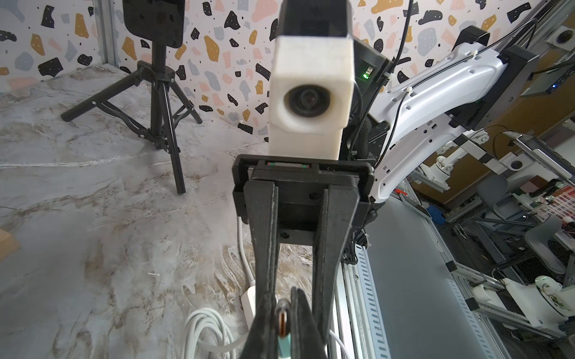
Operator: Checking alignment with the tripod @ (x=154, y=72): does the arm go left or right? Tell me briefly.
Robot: Left, judging by the image.
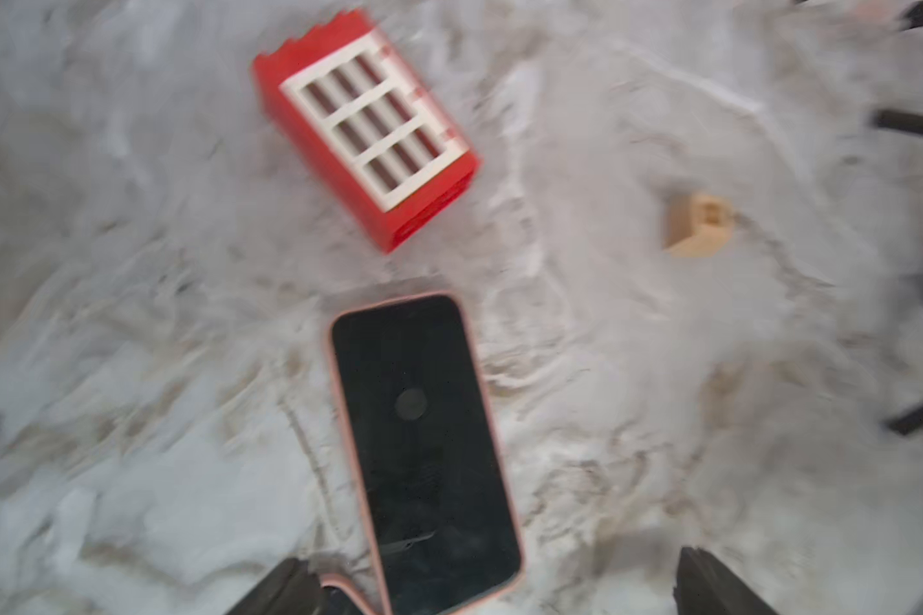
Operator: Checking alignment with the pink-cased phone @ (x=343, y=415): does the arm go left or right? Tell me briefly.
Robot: Left, judging by the image.
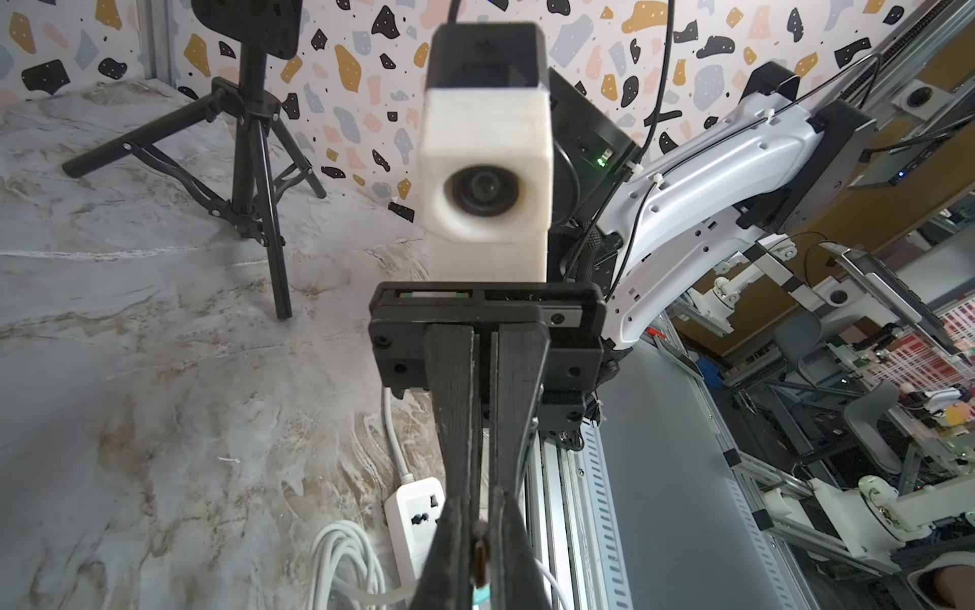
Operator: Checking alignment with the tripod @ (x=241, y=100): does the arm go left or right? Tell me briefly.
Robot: Left, judging by the image.
